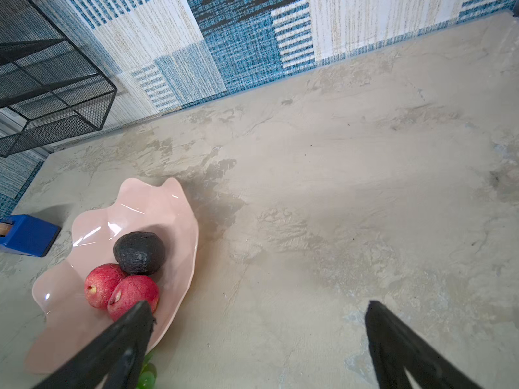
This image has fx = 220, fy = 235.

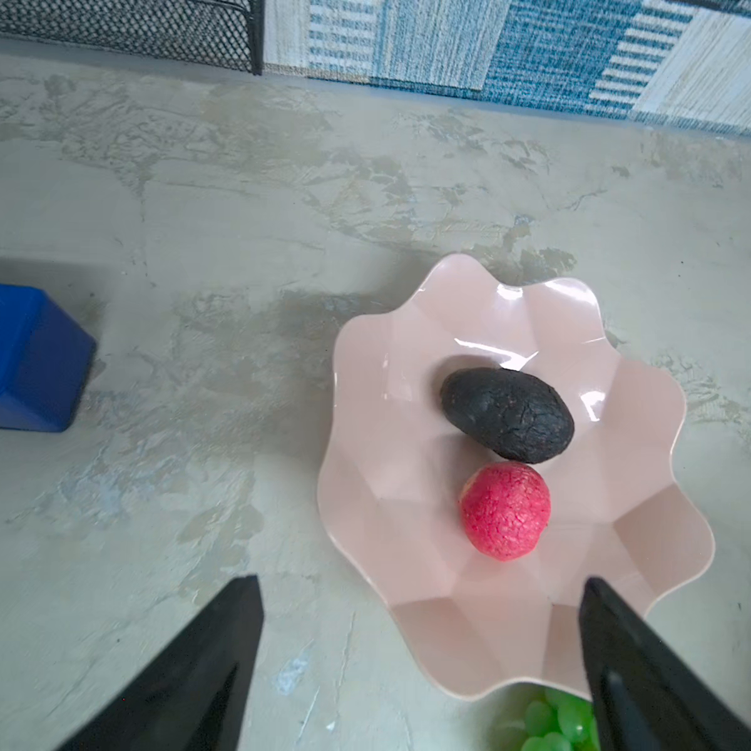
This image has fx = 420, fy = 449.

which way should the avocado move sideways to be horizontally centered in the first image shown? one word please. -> right
